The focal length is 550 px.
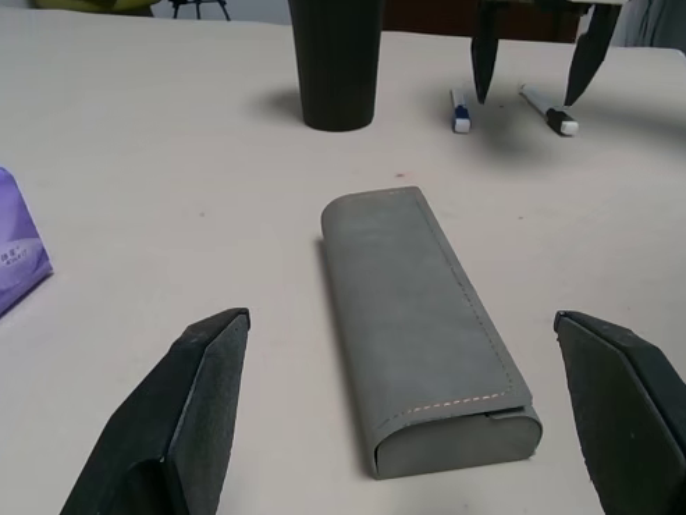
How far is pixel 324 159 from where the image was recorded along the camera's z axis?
0.395 meters

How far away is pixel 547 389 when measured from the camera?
0.702 feet

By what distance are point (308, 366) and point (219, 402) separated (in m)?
0.130

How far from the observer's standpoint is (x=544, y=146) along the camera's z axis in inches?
16.02

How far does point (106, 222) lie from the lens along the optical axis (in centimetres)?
32.8

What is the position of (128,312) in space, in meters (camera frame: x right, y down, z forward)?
(-0.101, 0.026, 0.258)

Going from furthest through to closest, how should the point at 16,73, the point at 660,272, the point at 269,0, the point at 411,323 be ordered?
1. the point at 269,0
2. the point at 16,73
3. the point at 660,272
4. the point at 411,323

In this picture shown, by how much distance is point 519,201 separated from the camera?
1.116 feet

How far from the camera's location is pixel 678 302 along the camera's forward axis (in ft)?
0.836

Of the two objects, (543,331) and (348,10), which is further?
(348,10)

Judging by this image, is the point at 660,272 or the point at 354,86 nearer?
the point at 660,272

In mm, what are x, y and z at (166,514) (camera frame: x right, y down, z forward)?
(-26, 37, 79)

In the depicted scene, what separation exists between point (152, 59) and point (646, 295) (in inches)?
22.20

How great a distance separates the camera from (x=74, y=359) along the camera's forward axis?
233 millimetres

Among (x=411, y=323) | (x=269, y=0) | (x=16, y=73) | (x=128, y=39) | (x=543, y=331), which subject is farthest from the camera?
(x=269, y=0)

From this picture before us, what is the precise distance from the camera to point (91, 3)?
4.882ft

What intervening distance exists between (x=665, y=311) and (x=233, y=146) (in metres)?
0.306

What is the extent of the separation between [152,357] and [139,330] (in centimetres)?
2.0

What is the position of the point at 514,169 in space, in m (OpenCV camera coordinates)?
(0.119, -0.061, 0.377)

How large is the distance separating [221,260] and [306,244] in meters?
0.047

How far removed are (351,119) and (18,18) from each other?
26.73 inches

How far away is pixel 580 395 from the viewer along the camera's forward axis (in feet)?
0.346

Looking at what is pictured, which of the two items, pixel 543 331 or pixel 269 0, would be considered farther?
pixel 269 0
